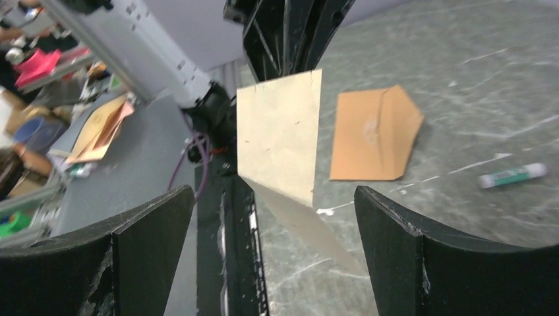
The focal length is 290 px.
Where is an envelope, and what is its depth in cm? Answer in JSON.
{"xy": [379, 116], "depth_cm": 56.6}
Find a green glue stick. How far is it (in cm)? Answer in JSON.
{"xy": [534, 170], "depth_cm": 41.1}
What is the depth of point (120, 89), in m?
0.86
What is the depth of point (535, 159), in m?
0.43
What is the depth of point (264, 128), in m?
0.20
